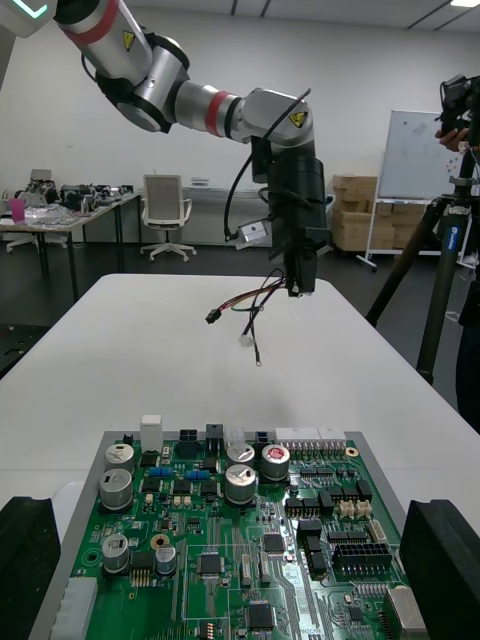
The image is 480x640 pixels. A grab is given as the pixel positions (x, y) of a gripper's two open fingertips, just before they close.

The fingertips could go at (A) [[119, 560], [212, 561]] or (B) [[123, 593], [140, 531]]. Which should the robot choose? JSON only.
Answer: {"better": "B", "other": "finger_hits_object"}

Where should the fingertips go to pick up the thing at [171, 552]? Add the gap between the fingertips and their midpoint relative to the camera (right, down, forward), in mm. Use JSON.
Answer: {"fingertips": [[132, 594], [145, 529]], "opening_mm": 33, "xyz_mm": [-46, 116, 189]}

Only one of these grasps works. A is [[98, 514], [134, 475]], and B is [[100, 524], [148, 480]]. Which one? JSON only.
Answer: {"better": "B", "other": "blocked"}

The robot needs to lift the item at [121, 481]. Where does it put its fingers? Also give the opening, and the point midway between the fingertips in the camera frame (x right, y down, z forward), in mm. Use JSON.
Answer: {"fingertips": [[75, 491], [159, 499]], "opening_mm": 49, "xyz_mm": [-67, 100, 224]}

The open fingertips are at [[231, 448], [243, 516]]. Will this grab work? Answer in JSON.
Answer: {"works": true}

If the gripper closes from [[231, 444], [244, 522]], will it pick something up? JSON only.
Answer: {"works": true}

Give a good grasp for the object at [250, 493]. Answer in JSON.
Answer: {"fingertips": [[236, 440], [242, 528]]}

